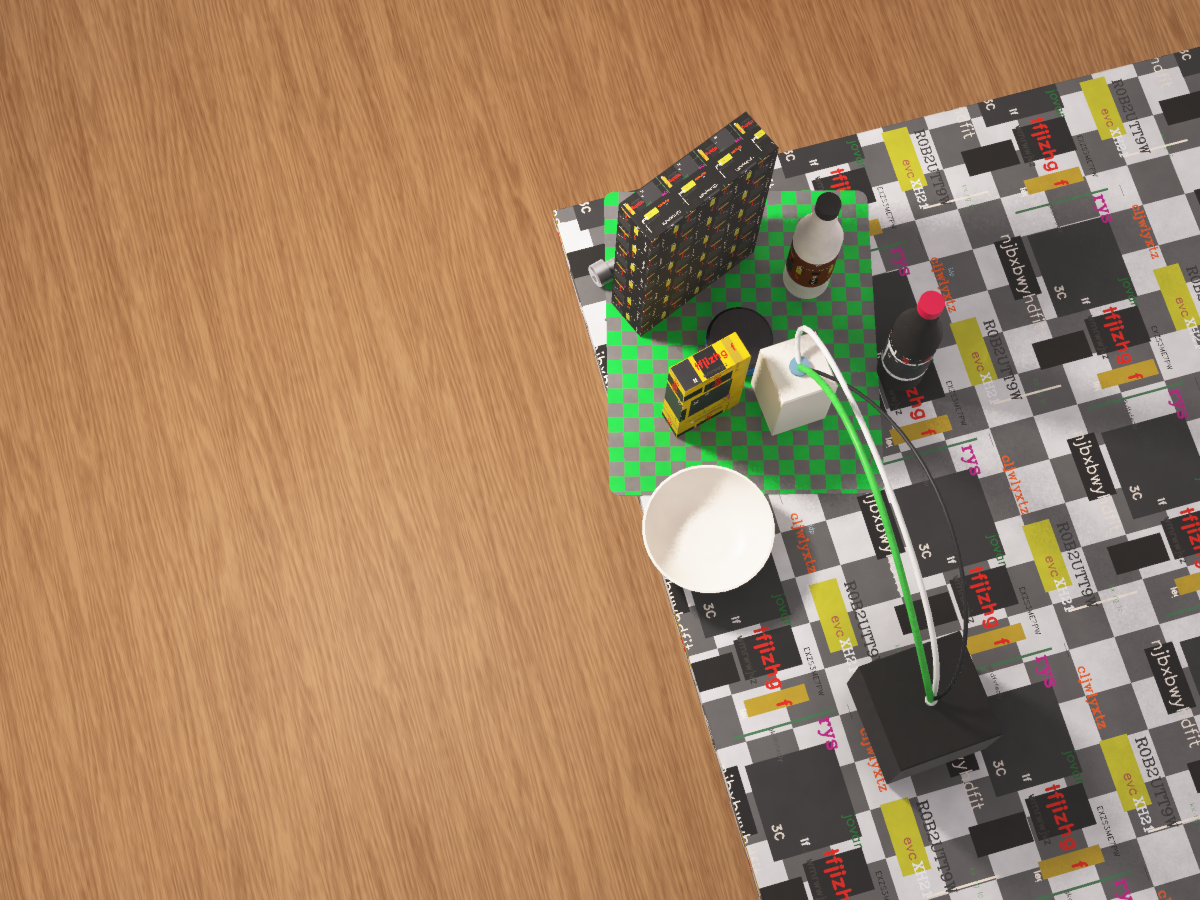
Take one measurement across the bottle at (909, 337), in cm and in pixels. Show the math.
Real span ≈ 5.7 cm
Opposite edges: (892, 329), (935, 351)
Span in pixels = √((935 - 892)² + (351 - 329)²) = 48 px
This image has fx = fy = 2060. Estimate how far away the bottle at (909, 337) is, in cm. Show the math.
Depth = focal length × real span / span in pixels = 2060 × 5.7 / 48 = 244.6 cm
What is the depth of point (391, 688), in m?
3.397
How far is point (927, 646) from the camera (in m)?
2.404
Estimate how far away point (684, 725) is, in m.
3.390
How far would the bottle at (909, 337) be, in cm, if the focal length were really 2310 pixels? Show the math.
Depth = focal length × real span / span in pixels = 2310 × 5.7 / 48 = 274.3 cm
